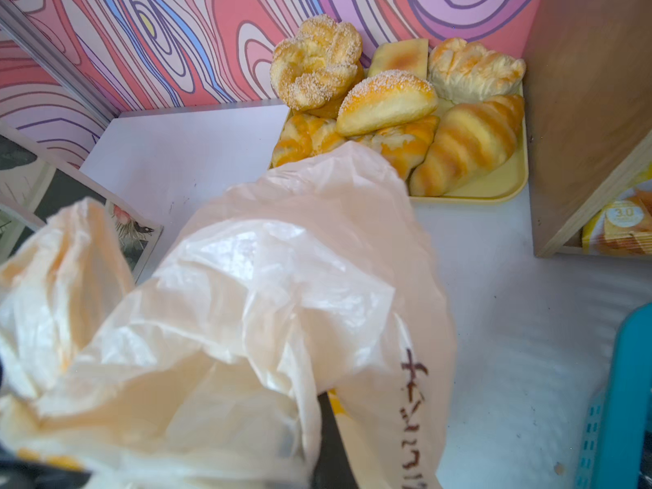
**What is the distance between the camera and the pale yellow tray located at (486, 192), in cm?**
30.1cm.

**how far away is pixel (599, 448) from the camera in this shot
(Unit: cm)**
13.2cm.

**Please identify which of pixel (553, 296) and pixel (312, 377) is nearest the camera.**
Pixel (312, 377).

**For this image, determine the depth of pixel (129, 146). (Unit: cm)**
53.7cm.

